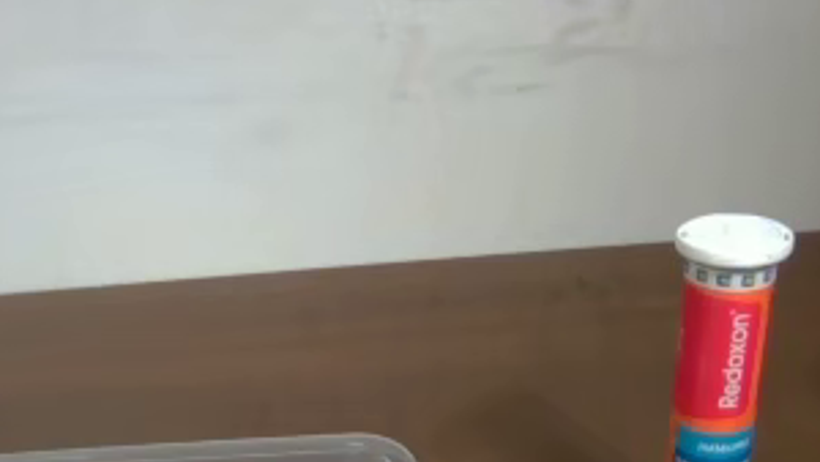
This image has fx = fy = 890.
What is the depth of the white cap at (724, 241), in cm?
26.4
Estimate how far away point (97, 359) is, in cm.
55.3
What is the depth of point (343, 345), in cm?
53.3
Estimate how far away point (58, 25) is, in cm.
57.5
